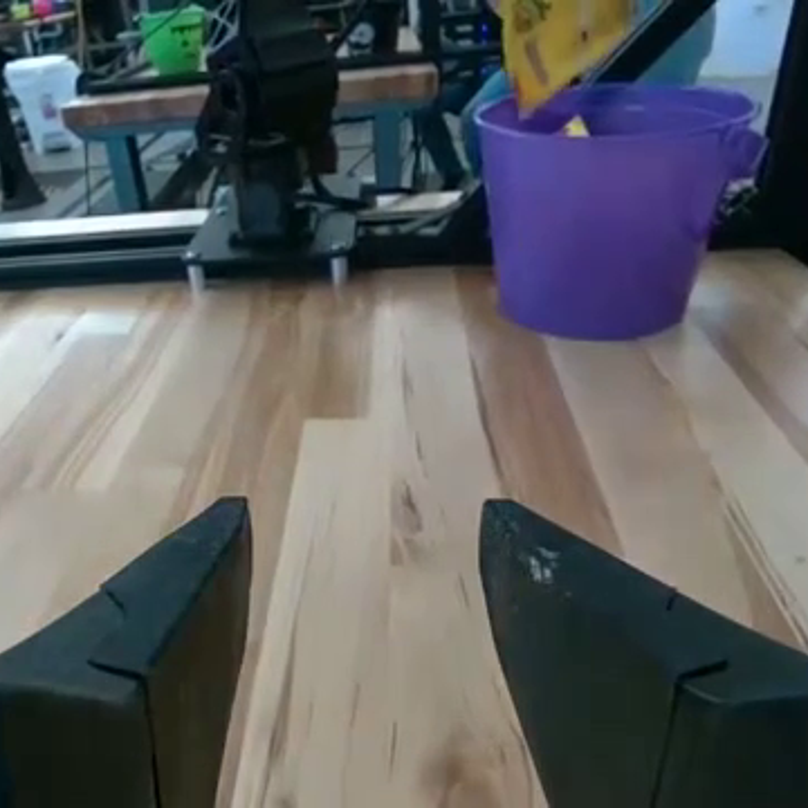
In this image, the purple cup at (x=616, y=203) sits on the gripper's right.
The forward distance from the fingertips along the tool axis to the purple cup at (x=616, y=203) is 28.0 cm.
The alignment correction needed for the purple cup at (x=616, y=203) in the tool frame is 14.3 cm right and 2.9 cm up.
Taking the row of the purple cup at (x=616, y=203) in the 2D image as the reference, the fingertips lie below it.
